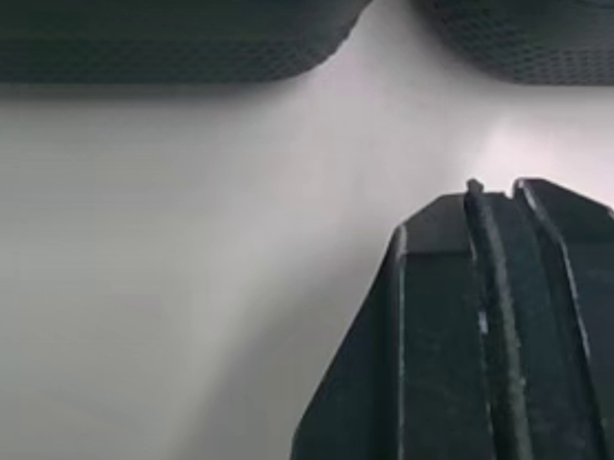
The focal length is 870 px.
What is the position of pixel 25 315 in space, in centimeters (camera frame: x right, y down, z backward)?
(-2.9, 0.9, -9.9)

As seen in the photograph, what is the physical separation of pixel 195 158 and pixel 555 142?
49 mm

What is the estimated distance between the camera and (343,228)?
0.353ft

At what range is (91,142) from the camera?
10.5cm

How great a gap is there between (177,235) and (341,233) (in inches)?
0.75

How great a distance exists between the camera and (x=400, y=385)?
0.207 ft

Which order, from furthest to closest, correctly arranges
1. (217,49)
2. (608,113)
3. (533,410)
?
1. (608,113)
2. (217,49)
3. (533,410)

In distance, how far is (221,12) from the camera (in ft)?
0.30

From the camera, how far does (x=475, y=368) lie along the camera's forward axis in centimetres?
6.4

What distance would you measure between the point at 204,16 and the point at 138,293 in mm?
31

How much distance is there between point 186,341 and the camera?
3.98 inches

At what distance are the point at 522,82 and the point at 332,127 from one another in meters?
0.03

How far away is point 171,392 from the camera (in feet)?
0.33

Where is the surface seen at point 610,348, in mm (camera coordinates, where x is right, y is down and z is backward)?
(22, 9, -63)

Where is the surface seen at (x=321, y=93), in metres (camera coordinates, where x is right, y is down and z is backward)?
(0.002, -0.018, -0.112)

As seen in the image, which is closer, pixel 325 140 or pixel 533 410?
pixel 533 410

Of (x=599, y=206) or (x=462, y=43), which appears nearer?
(x=599, y=206)

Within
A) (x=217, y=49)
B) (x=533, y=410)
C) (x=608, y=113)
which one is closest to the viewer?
(x=533, y=410)

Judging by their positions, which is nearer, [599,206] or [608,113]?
[599,206]

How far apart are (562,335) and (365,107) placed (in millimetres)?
55

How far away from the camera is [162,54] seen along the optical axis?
0.10 meters

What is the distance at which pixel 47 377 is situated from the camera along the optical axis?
98 millimetres

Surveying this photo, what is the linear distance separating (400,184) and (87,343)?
0.04 metres
